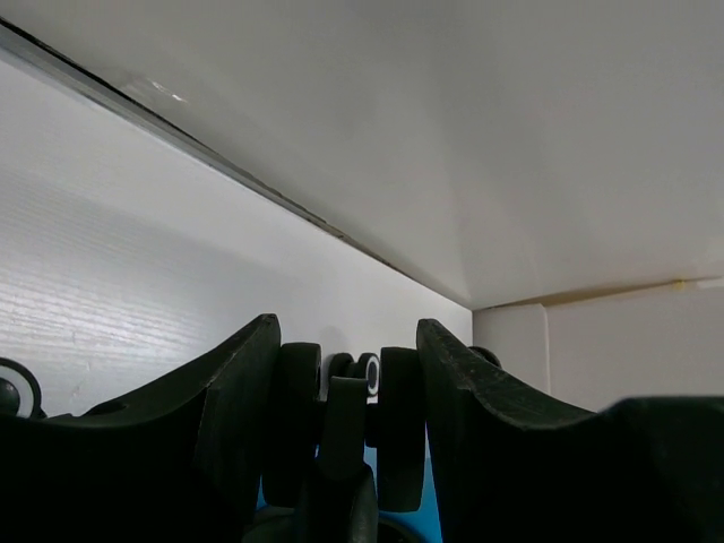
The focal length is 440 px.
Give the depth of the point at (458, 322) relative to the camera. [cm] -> Roughly 90.9 centimeters from the viewpoint.
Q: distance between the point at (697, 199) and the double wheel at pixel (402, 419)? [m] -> That's roughly 0.537 meters.
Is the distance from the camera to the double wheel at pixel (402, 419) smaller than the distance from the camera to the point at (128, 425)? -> No
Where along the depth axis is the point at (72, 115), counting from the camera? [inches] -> Roughly 13.5 inches.
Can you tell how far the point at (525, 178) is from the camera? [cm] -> Depth: 48.0 centimeters.
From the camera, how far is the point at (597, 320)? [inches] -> Looks like 33.0 inches.
